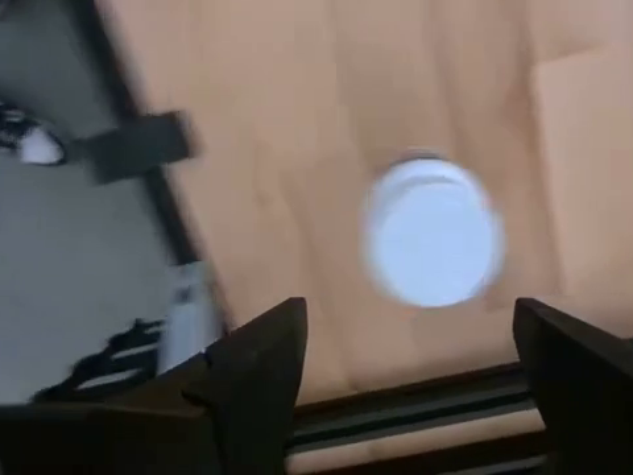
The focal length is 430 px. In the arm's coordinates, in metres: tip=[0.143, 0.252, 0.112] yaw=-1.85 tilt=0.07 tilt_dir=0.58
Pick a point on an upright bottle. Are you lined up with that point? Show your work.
Upright bottle: pixel (433, 238)
Going straight down, the gripper lands at: (413, 266)
Gap right in the image ≈ 0.007 m
Gap up in the image ≈ 0.009 m
Image right, in the arm's axes = (cos(yaw), sin(yaw)) = (cos(-1.85), sin(-1.85)) = (-0.276, -0.961)
Image up, in the arm's axes = (-sin(yaw), cos(yaw)) = (0.961, -0.276)
Move = gap right × image right + gap up × image up = 0.007 × (-0.276, -0.961) + 0.009 × (0.961, -0.276) = (0.007, -0.009) m
Target = tip + move = (0.143, 0.252) + (0.007, -0.009) = (0.150, 0.243) m
Length of the move = √(0.007² + (-0.009)²) = 0.011 m
Lined up (within 0.02 m)? 0.011 < 0.02, so yes
